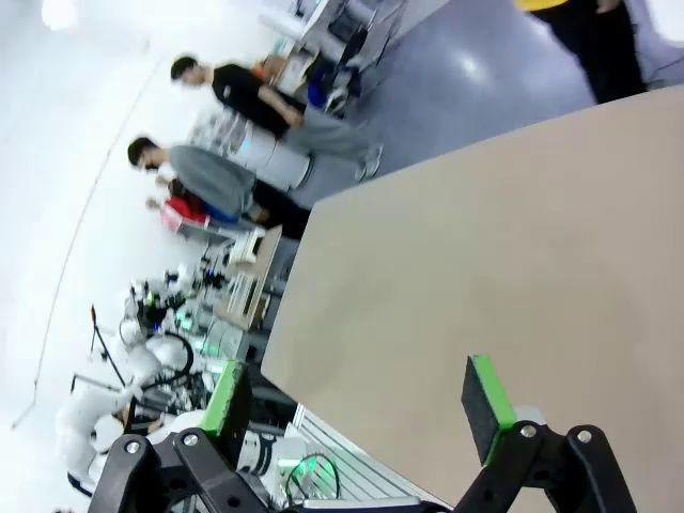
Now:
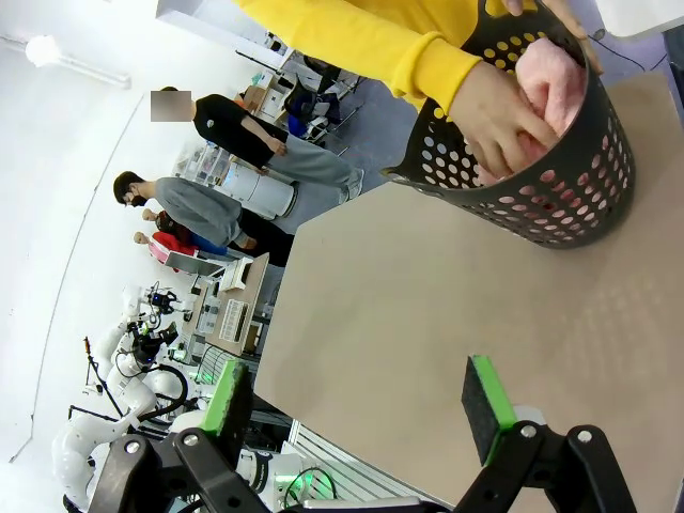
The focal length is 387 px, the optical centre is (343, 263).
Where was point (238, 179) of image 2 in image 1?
[254, 148]
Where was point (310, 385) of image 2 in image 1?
[319, 372]
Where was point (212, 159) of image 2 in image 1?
[227, 127]
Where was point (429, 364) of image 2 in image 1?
[447, 368]
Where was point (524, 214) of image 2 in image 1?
moved
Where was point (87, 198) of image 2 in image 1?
[99, 161]
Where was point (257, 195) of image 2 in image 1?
[271, 164]
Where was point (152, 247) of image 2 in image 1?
[163, 213]
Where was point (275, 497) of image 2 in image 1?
[276, 481]
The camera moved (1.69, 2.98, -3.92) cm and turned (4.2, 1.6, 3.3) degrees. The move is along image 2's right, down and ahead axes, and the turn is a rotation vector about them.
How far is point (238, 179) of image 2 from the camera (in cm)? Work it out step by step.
Match in image 1: (254, 148)
Lens distortion: small
With the camera's turn undone = (254, 148) rotated by (-4.2, -1.6, -3.3) degrees = (239, 183)
Parallax in y = 183 − 179 = 4 px, too small to triangulate
Estimated depth ≈ 410.4 cm
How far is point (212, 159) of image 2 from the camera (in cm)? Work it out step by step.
Match in image 1: (227, 127)
Lens distortion: too large to triangulate
Estimated depth ≈ 399.1 cm
